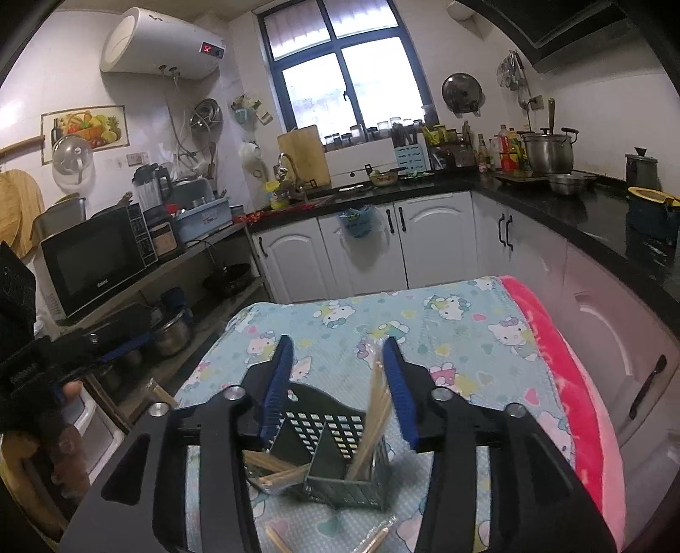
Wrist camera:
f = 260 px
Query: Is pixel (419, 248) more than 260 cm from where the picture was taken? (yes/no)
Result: No.
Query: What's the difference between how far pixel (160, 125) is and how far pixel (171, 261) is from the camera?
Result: 23.4 cm.
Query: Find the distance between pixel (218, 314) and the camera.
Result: 118.4 cm.
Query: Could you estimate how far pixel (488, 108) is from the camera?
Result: 126.6 cm.
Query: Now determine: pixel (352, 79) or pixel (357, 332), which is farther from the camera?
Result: Pixel (352, 79).
